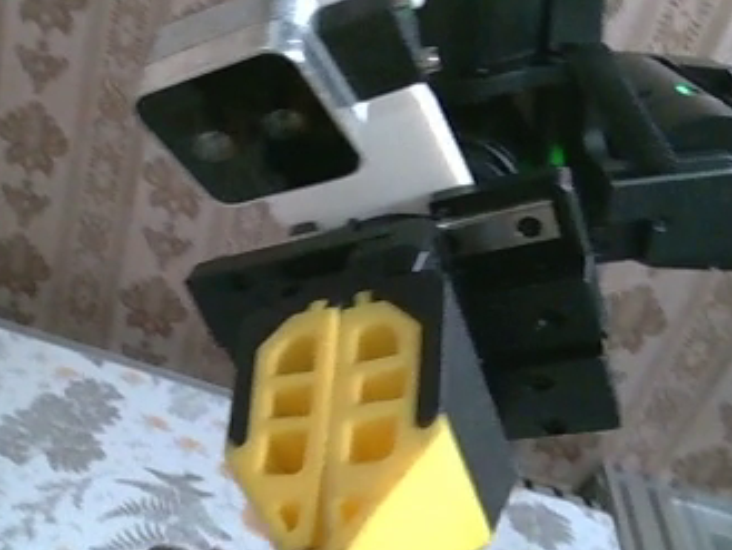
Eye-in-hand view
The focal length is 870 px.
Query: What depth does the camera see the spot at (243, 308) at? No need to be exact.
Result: Looking through the camera, the spot at (243, 308) is about 0.23 m away.
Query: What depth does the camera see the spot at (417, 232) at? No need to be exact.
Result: Looking through the camera, the spot at (417, 232) is about 0.21 m away.
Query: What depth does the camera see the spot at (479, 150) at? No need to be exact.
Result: Looking through the camera, the spot at (479, 150) is about 0.28 m away.
